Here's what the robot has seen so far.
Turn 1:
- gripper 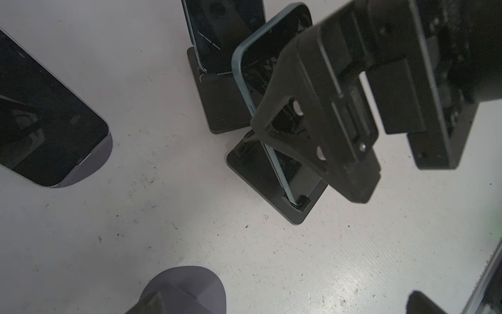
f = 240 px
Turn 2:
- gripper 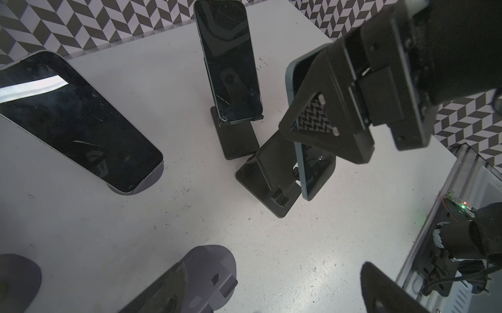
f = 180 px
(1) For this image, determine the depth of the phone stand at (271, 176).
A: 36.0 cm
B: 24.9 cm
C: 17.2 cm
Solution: B: 24.9 cm
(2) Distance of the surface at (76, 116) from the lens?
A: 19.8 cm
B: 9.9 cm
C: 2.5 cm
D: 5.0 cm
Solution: A: 19.8 cm
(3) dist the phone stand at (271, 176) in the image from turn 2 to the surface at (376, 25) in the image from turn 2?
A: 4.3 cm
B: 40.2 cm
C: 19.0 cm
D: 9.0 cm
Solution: C: 19.0 cm
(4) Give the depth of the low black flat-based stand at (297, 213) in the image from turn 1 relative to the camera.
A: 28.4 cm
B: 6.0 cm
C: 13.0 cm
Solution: A: 28.4 cm
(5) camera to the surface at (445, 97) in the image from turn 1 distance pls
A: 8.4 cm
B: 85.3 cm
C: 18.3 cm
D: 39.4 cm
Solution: A: 8.4 cm
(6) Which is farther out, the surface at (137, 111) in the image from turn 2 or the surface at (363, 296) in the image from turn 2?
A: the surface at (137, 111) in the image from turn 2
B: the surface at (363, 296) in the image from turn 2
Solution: A: the surface at (137, 111) in the image from turn 2
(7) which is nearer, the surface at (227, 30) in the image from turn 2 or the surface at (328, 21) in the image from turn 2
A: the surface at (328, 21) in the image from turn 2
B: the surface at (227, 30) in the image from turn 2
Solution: B: the surface at (227, 30) in the image from turn 2
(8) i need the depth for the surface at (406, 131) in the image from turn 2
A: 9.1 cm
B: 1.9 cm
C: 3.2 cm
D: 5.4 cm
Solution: A: 9.1 cm
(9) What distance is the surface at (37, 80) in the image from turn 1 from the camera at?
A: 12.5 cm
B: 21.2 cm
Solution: B: 21.2 cm
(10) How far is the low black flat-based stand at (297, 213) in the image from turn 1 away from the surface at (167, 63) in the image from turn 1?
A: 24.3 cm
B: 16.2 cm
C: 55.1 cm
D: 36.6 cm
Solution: A: 24.3 cm
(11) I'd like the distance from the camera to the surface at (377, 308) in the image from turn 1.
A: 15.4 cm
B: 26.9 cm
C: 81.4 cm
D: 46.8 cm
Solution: B: 26.9 cm
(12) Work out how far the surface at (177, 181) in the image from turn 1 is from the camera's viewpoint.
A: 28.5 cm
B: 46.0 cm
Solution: A: 28.5 cm
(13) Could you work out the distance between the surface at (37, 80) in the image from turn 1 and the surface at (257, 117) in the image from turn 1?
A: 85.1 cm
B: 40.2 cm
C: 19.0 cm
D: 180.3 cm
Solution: C: 19.0 cm
